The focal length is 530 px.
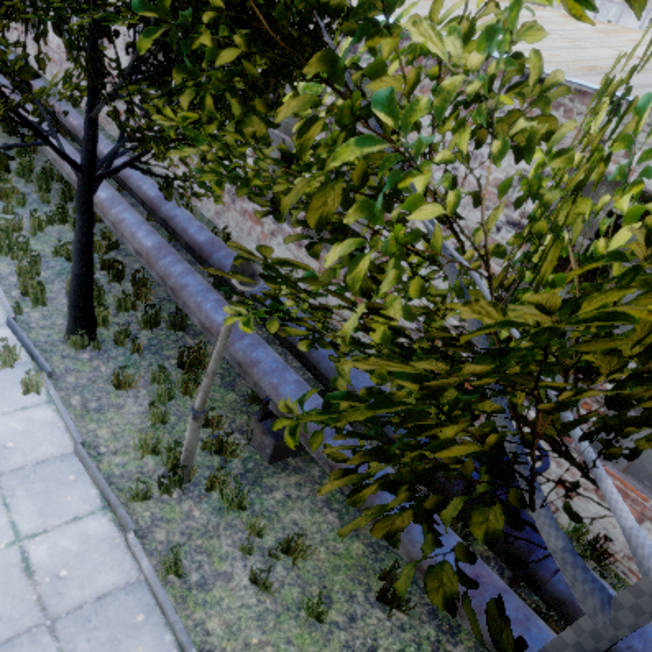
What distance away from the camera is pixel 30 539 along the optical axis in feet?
17.1

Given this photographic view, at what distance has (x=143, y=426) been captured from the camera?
23.1 feet

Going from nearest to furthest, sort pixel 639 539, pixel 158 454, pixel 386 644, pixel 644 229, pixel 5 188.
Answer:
pixel 644 229, pixel 639 539, pixel 386 644, pixel 158 454, pixel 5 188

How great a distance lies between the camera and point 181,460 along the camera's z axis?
20.3 ft

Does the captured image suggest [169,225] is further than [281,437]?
Yes

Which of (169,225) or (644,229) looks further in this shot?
(169,225)

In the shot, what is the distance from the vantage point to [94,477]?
5988 mm

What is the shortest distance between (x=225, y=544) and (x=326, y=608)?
138 cm

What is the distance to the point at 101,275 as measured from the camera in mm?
9926

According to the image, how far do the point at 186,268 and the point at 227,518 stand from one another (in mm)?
4087

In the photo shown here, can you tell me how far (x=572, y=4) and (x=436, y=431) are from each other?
122 centimetres

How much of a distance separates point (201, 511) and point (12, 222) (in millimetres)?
7616

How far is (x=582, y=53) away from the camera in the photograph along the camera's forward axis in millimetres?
8348

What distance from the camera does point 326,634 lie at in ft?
17.5

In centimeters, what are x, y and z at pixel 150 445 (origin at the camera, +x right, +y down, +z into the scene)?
(-233, 159, 658)

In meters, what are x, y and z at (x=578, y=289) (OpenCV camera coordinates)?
(1.18, -0.15, 2.70)

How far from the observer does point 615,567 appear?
7310mm

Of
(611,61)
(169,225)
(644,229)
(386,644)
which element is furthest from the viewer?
(169,225)

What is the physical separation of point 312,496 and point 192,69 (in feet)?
18.6

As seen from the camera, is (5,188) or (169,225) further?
(5,188)

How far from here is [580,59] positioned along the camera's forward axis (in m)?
7.87

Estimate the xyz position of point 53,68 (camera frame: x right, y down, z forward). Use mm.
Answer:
(-10408, -9667, 19742)

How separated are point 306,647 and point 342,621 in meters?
0.53
